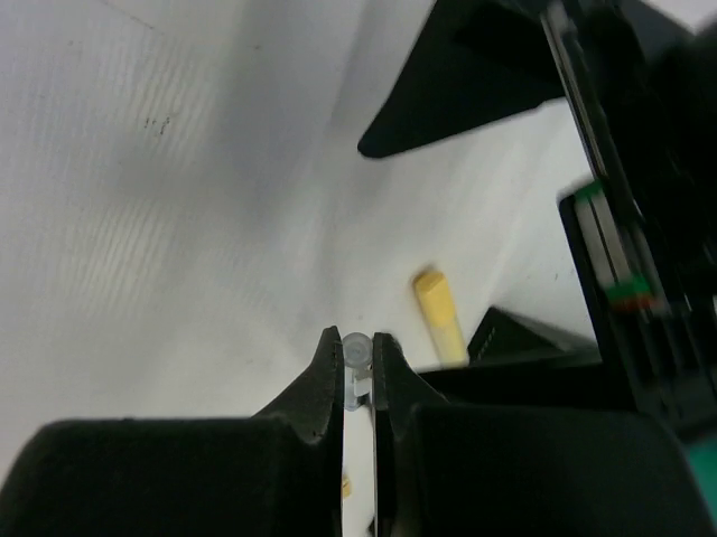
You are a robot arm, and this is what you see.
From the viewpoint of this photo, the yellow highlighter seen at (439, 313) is 0.32 meters away.
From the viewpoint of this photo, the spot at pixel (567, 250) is 0.42 meters away.
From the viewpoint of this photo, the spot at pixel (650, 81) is 0.10 meters away.
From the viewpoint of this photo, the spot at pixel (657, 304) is 0.09 meters away.
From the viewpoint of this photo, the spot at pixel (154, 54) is 0.17 meters away.
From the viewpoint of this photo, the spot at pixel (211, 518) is 0.03 meters away.
